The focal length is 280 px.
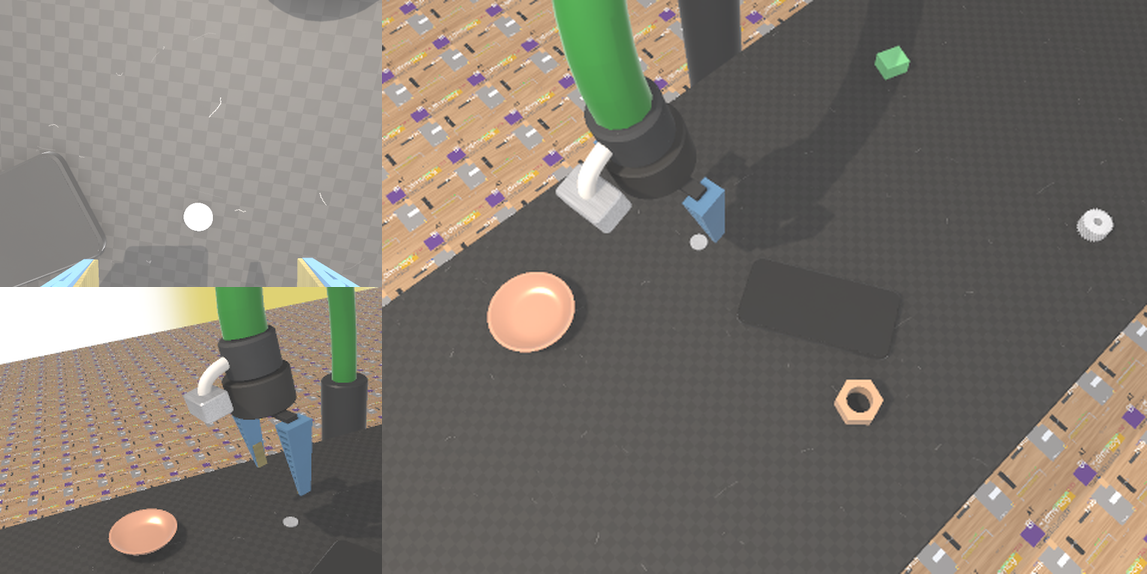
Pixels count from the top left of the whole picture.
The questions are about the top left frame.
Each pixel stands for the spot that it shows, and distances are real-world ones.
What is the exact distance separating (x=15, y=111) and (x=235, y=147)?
0.140 meters

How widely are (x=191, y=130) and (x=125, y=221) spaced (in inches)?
2.96

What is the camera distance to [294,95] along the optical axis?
161mm

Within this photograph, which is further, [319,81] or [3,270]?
[3,270]

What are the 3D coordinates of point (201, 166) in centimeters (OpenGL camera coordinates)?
(0.6, -1.4, -17.4)

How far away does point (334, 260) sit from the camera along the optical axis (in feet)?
0.583

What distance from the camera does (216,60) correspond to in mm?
161

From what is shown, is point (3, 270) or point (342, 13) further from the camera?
point (3, 270)

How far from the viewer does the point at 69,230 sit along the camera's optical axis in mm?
183

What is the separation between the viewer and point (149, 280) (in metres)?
0.194

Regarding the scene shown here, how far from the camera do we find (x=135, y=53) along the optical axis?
165 mm

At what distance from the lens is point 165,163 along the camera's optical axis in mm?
176

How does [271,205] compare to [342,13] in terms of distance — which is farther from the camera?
[271,205]

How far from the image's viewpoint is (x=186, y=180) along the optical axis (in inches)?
6.98

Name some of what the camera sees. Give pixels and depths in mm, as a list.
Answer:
- phone (35, 223): 185 mm
- coin (198, 216): 179 mm

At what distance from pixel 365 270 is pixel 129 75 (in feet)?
0.623

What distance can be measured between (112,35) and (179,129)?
0.220ft

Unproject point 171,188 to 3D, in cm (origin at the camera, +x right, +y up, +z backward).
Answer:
(-1.2, -2.9, -17.9)
